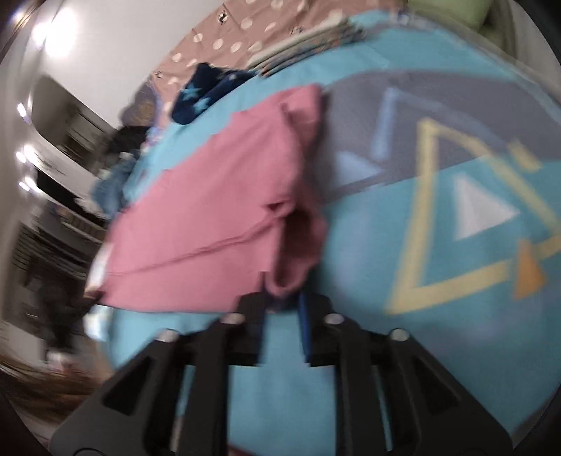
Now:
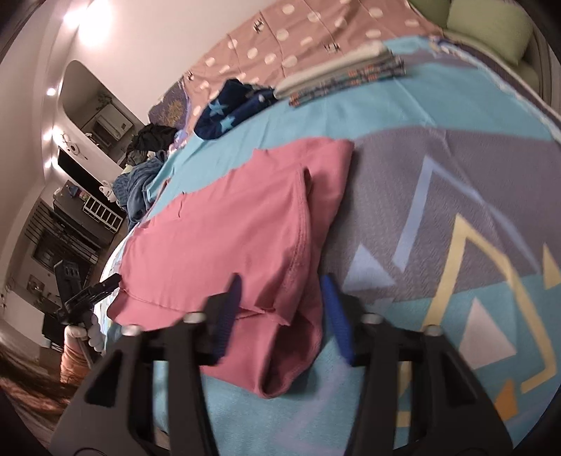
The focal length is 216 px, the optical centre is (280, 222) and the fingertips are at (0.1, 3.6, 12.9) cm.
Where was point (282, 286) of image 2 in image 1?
[280, 192]
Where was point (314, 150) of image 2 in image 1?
[289, 97]
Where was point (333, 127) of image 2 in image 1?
[304, 83]
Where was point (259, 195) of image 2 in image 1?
[243, 141]
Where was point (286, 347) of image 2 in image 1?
[292, 247]
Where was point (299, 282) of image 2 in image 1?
[295, 183]
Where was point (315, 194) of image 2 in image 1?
[294, 122]
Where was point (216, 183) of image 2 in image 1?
[197, 150]
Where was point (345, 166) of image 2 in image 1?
[318, 102]
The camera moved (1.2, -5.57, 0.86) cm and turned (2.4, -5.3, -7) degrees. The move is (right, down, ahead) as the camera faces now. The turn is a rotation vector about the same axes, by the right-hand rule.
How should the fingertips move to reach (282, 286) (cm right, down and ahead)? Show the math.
Same point in image 1: (280, 192)
Lens distortion: small
Without the rotation = (280, 192) rotated by (-2.4, 5.3, 7) degrees = (303, 202)
Shift in y = 202 − 286 = -84 px
Pixels from centre = 202 − 222 = -20 px
Depth = (focal length × move down − pixels from centre × move ahead) ÷ shift = (216 × (-5.57) − (-20) × 0.86) ÷ (-84) = (-1203.12 − (-17.2)) ÷ (-84) = -1185.92 ÷ (-84) = 14.1 cm
Right of the camera ≈ 0.1 cm
Down from the camera ≈ 4.3 cm
From the fingertips = (right, down, depth) − fingertips = (0.1, 4.3, 14.1) − (0.1, 3.6, 12.9) = (0.0, 0.7, 1.2) cm
Is that point where the fingertips would close? maybe
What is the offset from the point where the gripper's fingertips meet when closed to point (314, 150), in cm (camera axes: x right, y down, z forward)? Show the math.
Same point in image 1: (289, 97)
Lens distortion: too large to triangulate
Depth ≈ 20.5 cm
Right of the camera ≈ 3.3 cm
Down from the camera ≈ -7.2 cm
From the fingertips = (right, down, depth) − fingertips = (3.3, -7.2, 20.5) − (0.1, 3.6, 12.9) = (3.2, -10.8, 7.6) cm
Is that point where the fingertips would close? no
